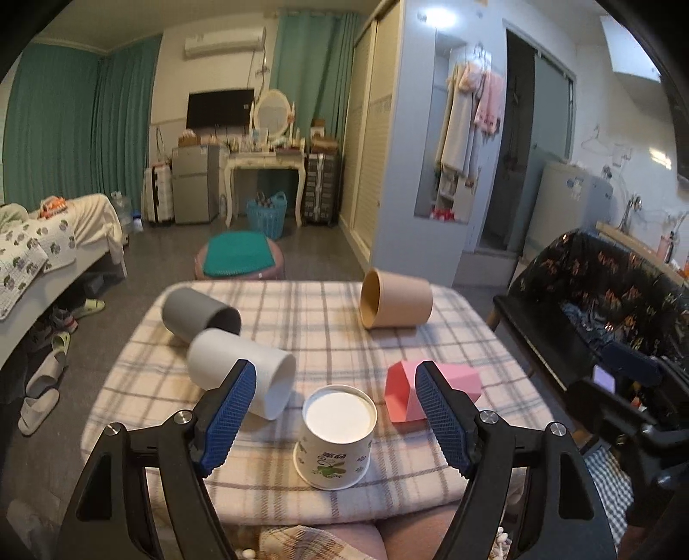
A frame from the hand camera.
Along the camera's viewing axis, pixel column 235, row 243 is 77 cm out.
Pixel column 235, row 243 and pixel column 367, row 281 are 52 cm apart.
The 3D distance between pixel column 429, row 238 and pixel column 305, row 93 comes to 205 cm.
Pixel column 288, row 294 and pixel column 190, row 88 sit about 305 cm from each other.
Depth comparison of pixel column 288, row 294 and pixel column 305, row 93: the farther is pixel column 305, row 93.
The depth of pixel column 367, row 281 is 42 cm.
